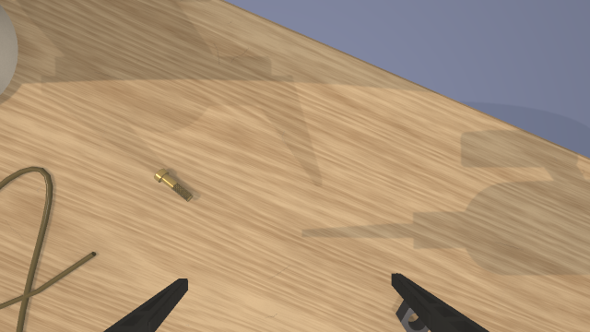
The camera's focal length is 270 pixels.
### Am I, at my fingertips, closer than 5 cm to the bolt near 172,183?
No

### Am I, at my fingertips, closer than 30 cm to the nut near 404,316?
Yes

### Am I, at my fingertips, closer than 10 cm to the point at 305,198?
Yes

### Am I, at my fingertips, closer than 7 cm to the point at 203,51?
No

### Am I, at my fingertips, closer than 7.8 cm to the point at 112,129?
No

